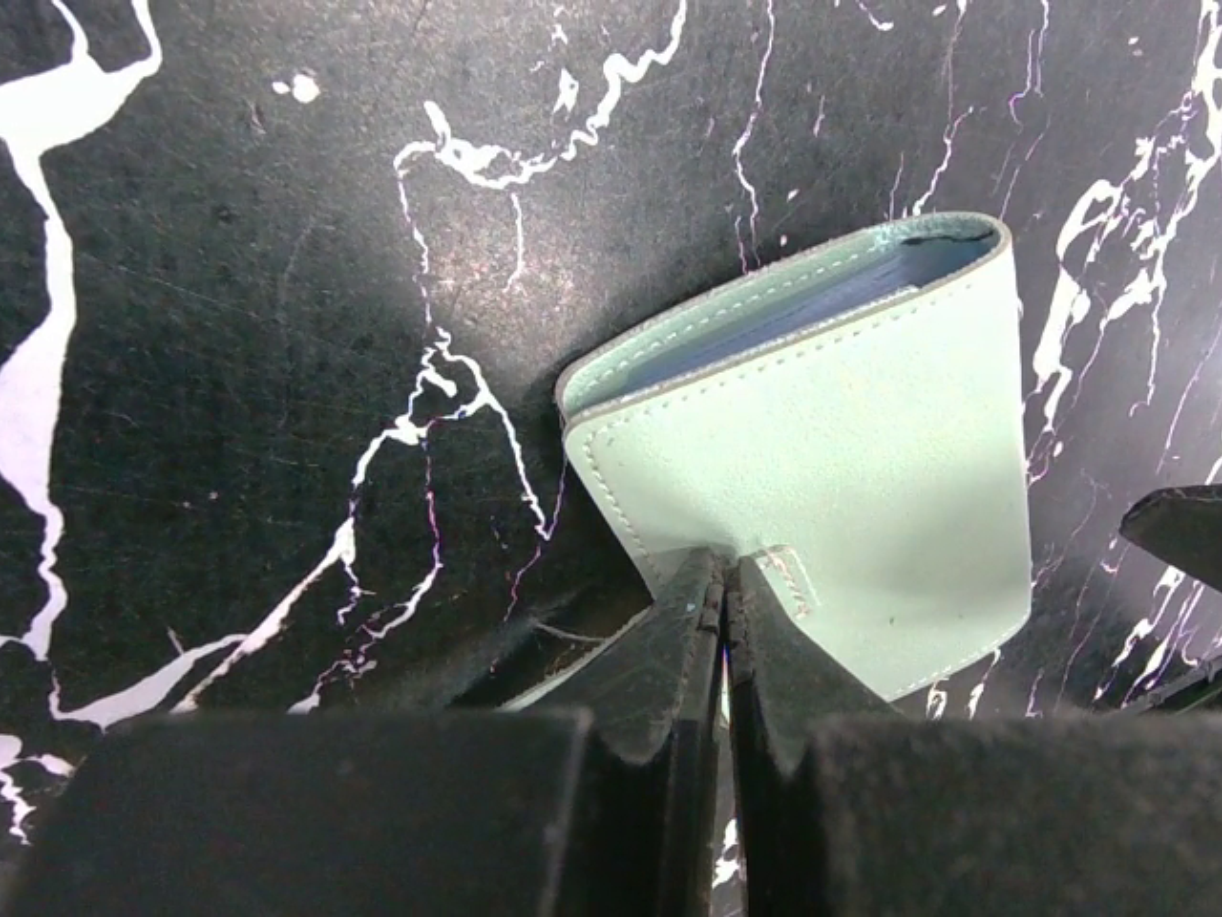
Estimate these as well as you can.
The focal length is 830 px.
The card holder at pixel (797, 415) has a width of 7.1 cm.
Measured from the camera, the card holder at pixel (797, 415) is 12.8 cm away.
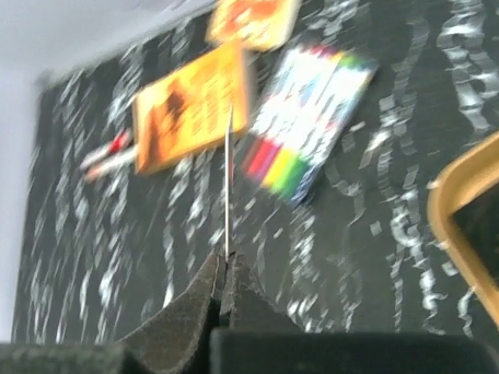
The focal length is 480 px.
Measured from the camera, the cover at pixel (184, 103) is 56.1 cm away.
